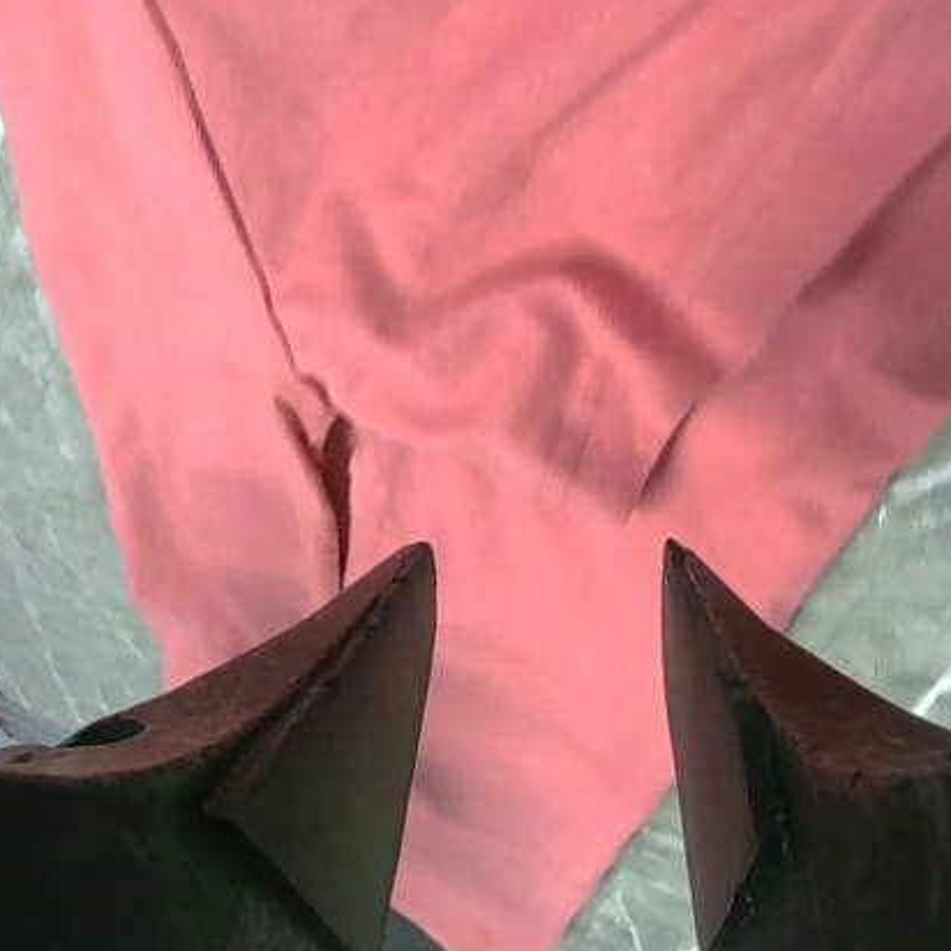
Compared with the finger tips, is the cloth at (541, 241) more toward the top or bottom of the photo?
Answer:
Top
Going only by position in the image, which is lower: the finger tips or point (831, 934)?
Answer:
Point (831, 934)
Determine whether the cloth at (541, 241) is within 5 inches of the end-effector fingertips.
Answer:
Yes
